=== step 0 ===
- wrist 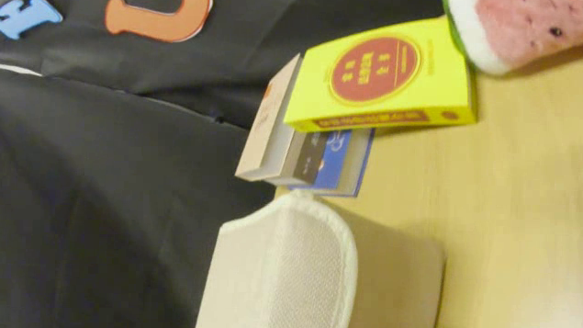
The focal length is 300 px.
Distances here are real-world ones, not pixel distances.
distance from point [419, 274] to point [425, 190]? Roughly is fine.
That's roughly 132 millimeters.

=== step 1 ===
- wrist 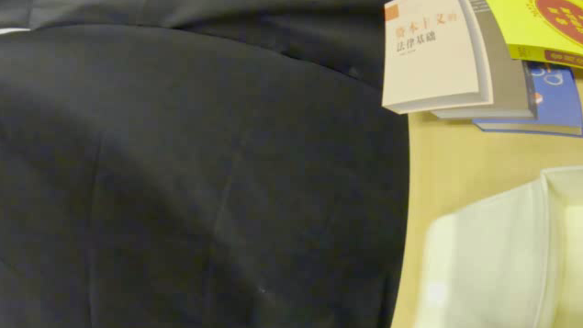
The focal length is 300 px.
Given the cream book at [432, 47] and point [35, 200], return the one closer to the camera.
Pretty sure it's the cream book at [432, 47].

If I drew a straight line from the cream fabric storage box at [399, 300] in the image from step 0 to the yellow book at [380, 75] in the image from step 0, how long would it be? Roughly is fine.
Estimated: 289 millimeters.

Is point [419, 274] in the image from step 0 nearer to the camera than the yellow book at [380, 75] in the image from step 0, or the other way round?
Point [419, 274] in the image from step 0 is nearer the lens.

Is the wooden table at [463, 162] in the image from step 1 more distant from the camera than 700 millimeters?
no

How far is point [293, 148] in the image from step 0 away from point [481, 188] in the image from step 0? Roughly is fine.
It's about 280 millimeters.

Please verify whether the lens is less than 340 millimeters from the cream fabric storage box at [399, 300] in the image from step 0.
yes

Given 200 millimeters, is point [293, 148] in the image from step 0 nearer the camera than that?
no

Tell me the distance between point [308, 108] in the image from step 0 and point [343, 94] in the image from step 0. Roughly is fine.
Estimated: 59 millimeters.

